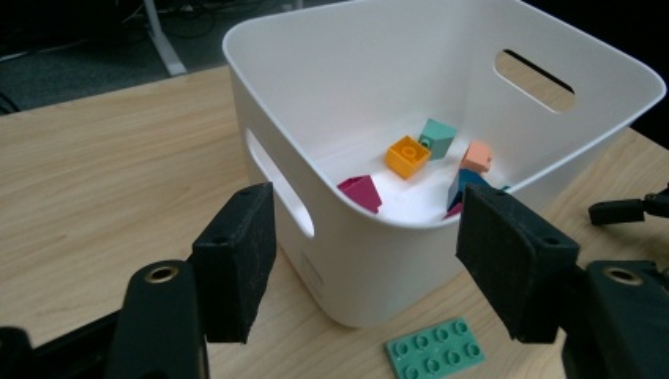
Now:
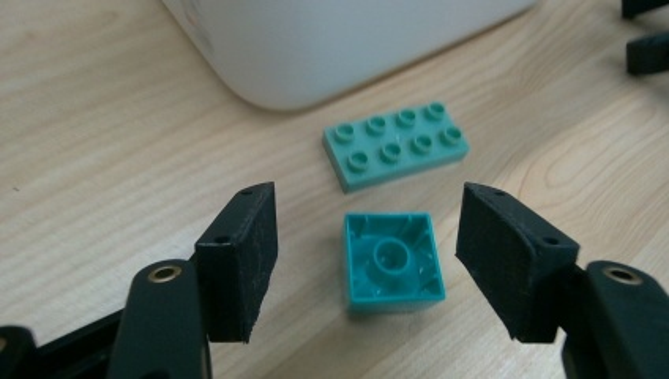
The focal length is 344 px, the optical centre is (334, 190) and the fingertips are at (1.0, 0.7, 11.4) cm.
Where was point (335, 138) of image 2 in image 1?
[394, 351]
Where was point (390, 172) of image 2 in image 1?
[432, 377]
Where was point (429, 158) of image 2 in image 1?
[458, 367]
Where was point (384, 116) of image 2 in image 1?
[427, 331]
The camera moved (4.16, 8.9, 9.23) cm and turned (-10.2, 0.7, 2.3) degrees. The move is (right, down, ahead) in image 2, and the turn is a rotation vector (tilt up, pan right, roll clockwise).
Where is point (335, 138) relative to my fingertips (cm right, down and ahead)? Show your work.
Match in image 1: (394, 351)
Lens distortion: small
Without the rotation = (394, 351) rotated by (10.2, -0.7, -2.3) degrees = (391, 279)
Shift in y = 279 - 138 = 141 px
Pixels from centre = 279 - 190 = 89 px
Depth = (focal length × move down - pixels from centre × move ahead) / shift = (344 × 8.9 - 89 × 9.23) / 141 = (3061.6 - 821.47) / 141 = 2240.13 / 141 = 15.9 cm
Right of the camera = (x - centre x) × depth / focal length = (335 - 334) × 15.9 / 344 = 0.0 cm
Down from the camera = (y - centre y) × depth / focal length = (138 - 190) × 15.9 / 344 = -2.4 cm
From the fingertips = (right, down, depth) - fingertips = (0.0, -2.4, 15.9) - (1.0, 0.7, 11.4) = (-1.0, -3.1, 4.5) cm
Between the fingers? no
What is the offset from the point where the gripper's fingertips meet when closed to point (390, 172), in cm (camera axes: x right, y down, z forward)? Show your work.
Match in image 1: (432, 377)
Lens distortion: small
Without the rotation = (432, 377) rotated by (10.2, -0.7, -2.3) degrees = (426, 300)
Shift in y = 300 - 172 = 128 px
Pixels from centre = 300 - 190 = 110 px
Depth = (focal length × move down - pixels from centre × move ahead) / shift = (344 × 8.9 - 110 × 9.23) / 128 = (3061.6 - 1015.3) / 128 = 2046.3 / 128 = 16.0 cm
Right of the camera = (x - centre x) × depth / focal length = (390 - 334) × 16.0 / 344 = 2.6 cm
Down from the camera = (y - centre y) × depth / focal length = (172 - 190) × 16.0 / 344 = -0.8 cm
From the fingertips = (right, down, depth) - fingertips = (2.6, -0.8, 16.0) - (1.0, 0.7, 11.4) = (1.6, -1.5, 4.6) cm
Between the fingers? no
